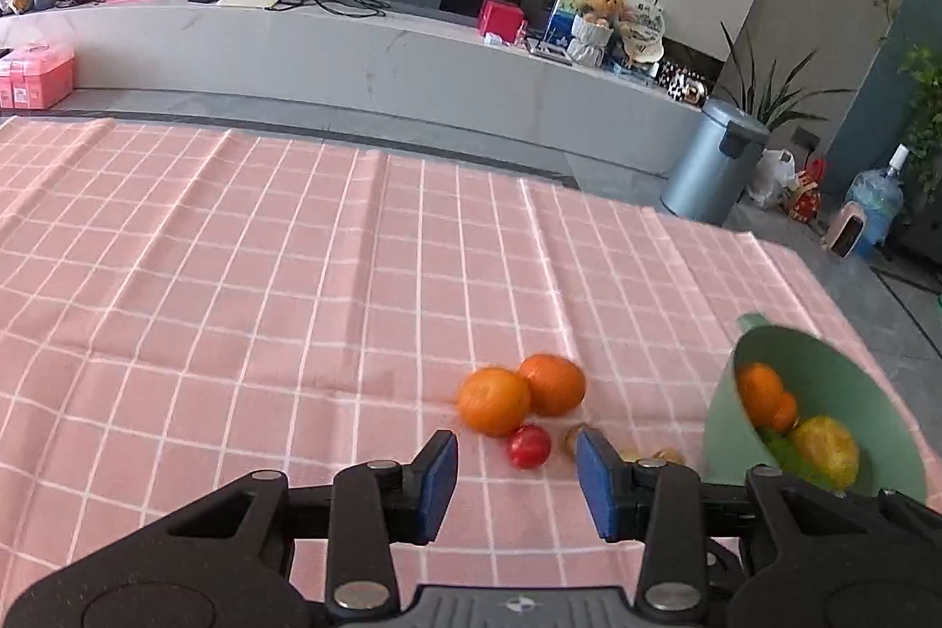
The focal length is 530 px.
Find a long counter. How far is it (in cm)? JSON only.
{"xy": [375, 54], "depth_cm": 146.1}
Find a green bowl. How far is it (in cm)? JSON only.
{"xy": [864, 380], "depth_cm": 37.2}
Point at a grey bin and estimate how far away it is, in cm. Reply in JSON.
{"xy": [713, 162], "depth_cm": 152.8}
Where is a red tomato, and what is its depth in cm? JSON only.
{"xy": [527, 446], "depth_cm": 30.4}
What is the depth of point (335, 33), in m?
1.391
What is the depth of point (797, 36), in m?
1.774
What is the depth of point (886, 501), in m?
0.166
